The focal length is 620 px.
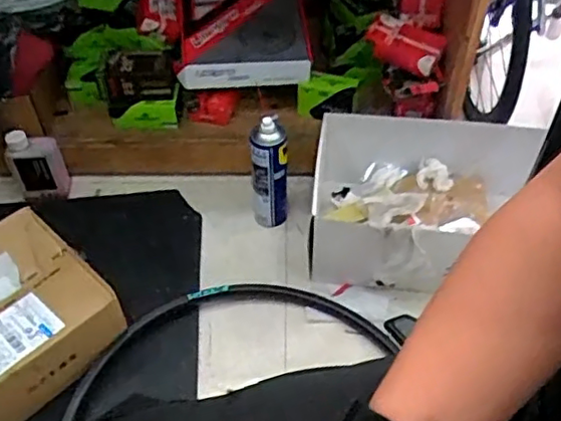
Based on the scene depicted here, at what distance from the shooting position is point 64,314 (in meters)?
0.933

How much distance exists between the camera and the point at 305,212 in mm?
1281

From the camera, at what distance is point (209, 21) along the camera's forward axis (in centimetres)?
126.8

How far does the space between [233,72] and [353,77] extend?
0.837 feet

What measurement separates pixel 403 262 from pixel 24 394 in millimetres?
613

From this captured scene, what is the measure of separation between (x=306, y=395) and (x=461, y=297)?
6.59 inches

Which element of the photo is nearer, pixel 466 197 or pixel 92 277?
pixel 92 277

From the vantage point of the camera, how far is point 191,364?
1.041 metres

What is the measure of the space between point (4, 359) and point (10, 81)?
21.79 inches

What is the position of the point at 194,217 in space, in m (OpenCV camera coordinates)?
(-0.171, 0.014, 1.231)

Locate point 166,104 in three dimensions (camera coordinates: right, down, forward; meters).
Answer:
(-0.222, -0.205, 1.210)

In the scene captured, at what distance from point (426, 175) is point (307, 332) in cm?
41.5

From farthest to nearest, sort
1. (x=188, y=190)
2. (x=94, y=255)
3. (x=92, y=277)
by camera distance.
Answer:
1. (x=188, y=190)
2. (x=94, y=255)
3. (x=92, y=277)

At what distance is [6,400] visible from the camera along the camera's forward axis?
882mm

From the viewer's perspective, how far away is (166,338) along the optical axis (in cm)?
102.6

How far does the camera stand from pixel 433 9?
1.218 m

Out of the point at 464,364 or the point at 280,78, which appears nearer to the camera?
the point at 464,364

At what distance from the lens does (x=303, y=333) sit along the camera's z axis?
3.457 feet

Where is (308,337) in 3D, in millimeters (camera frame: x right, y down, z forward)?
(49, 216, 1051)

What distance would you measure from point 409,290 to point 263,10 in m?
0.664

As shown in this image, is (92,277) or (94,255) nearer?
(92,277)

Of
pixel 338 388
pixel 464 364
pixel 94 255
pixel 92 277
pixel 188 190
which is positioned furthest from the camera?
pixel 188 190

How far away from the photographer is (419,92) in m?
1.194
